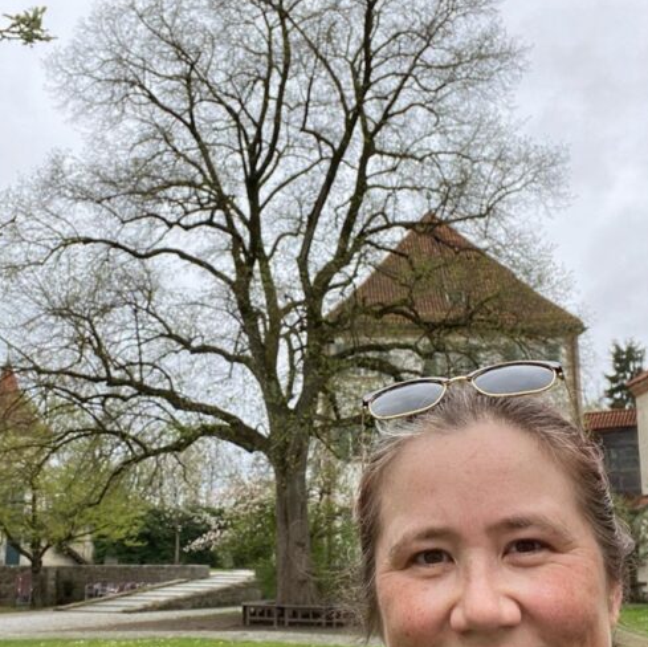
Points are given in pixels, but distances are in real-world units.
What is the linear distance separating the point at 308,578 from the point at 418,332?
22.6ft

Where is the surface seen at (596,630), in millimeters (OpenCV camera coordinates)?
(437, 492, 1456)

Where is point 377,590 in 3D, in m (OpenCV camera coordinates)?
(0.10, 0.50, 1.68)

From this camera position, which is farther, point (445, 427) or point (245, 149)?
point (245, 149)

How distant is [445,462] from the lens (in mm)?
1550

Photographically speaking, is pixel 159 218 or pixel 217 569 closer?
pixel 159 218

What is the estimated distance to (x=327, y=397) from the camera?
2125 centimetres

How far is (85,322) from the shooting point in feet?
67.0

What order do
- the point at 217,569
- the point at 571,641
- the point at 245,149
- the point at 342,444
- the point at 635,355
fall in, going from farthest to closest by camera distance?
the point at 635,355, the point at 217,569, the point at 245,149, the point at 342,444, the point at 571,641

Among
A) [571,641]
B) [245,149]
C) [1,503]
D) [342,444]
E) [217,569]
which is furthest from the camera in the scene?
[217,569]

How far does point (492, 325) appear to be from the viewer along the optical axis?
66.2 feet

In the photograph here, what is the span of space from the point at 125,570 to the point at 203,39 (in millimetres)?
23072

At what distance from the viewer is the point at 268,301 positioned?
72.4 ft

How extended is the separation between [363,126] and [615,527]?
75.4ft

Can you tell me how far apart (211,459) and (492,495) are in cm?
2126

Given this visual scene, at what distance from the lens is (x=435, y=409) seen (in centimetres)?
166

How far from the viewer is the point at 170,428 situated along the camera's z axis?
21.1 metres

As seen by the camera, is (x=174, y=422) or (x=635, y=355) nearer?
(x=174, y=422)

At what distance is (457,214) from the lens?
21.9m

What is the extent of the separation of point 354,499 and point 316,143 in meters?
23.8

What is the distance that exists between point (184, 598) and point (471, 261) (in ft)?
61.3

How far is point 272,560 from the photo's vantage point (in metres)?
31.8

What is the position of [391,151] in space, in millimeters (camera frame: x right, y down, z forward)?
(1725, -4416, 23850)
